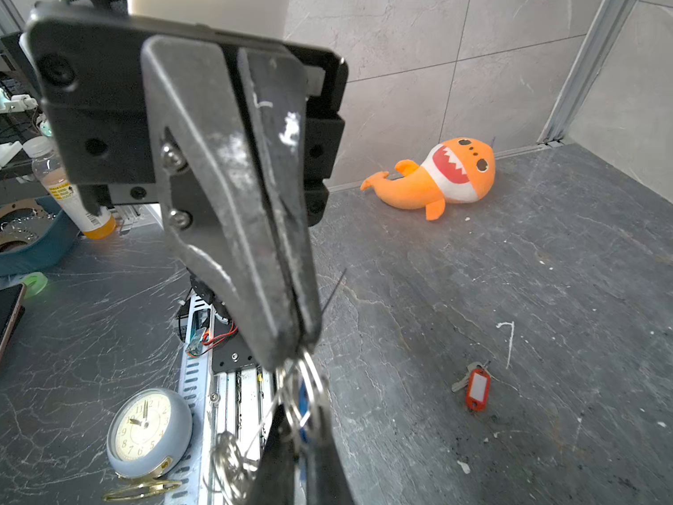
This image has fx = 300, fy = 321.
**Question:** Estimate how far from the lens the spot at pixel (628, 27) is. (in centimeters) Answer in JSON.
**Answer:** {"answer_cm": 62.7}

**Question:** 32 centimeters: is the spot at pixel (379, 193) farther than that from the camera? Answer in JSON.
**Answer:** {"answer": true}

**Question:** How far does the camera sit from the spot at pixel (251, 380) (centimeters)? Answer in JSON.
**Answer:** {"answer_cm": 39.5}

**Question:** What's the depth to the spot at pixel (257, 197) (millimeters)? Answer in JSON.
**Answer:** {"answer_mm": 63}

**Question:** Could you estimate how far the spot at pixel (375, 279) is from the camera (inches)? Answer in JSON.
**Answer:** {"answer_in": 19.7}

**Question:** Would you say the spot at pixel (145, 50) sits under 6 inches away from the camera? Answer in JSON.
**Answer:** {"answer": true}

